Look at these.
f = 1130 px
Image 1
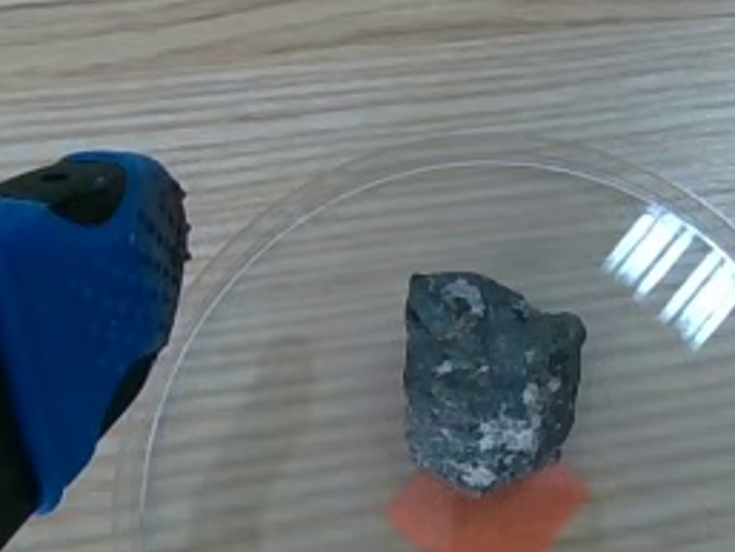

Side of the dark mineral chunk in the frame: right.
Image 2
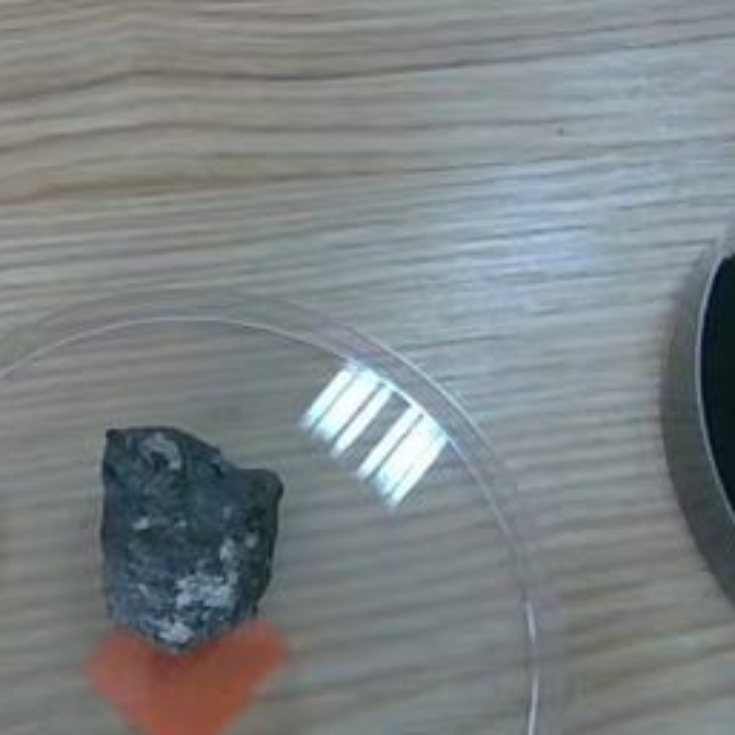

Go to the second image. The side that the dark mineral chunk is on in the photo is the left.
